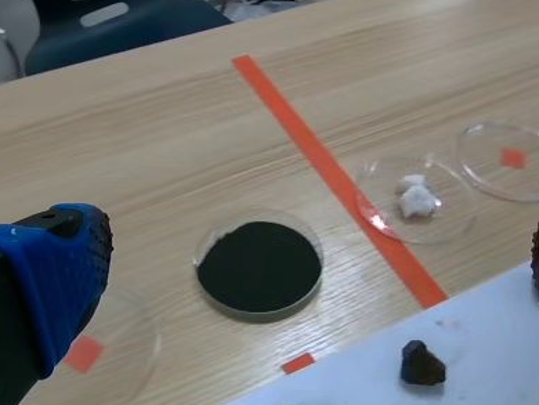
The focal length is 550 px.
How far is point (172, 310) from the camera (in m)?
0.353
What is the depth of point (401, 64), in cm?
53.4
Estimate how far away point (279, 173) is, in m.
0.435
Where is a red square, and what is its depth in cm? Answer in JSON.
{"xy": [83, 354], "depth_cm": 33.2}
